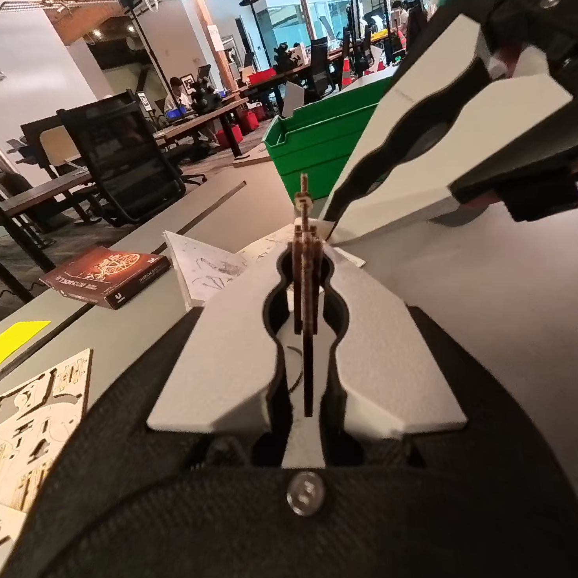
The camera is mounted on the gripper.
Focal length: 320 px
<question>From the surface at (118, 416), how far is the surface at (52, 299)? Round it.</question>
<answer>54 centimetres</answer>
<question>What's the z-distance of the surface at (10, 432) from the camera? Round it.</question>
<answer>28 centimetres</answer>
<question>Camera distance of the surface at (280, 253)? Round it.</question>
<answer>12 centimetres</answer>
